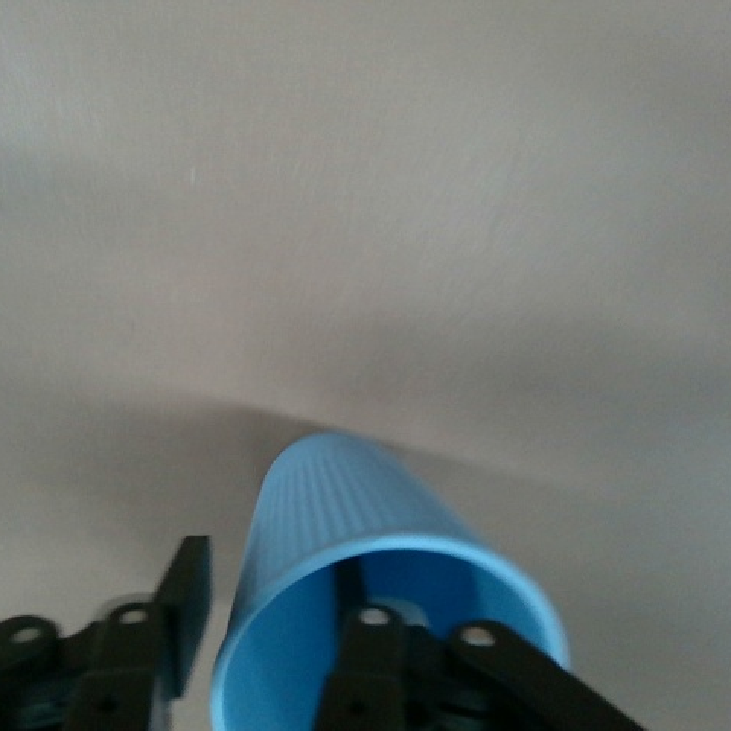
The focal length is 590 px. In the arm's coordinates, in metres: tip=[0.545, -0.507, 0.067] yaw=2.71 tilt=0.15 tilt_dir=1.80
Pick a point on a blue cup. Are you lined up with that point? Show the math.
Blue cup: pixel (338, 498)
Going straight down, the gripper lands at: (261, 498)
Error right in the image ≈ 0.019 m
Error up in the image ≈ 0.030 m
Image right, in the arm's axes = (cos(yaw), sin(yaw)) = (cos(2.71), sin(2.71)) = (-0.908, 0.418)
Image up, in the arm's axes = (-sin(yaw), cos(yaw)) = (-0.418, -0.908)
Move = error right · image right + error up · image up = 0.019 · (-0.908, 0.418) + 0.030 · (-0.418, -0.908) = (-0.030, -0.019) m
New position = tip + move = (0.545, -0.507) + (-0.030, -0.019) = (0.515, -0.526) m
Distance to move = √((-0.030)² + (-0.019)²) = 0.036 m
Lined up (within 0.02 m)? 0.036 ≥ 0.02, so no
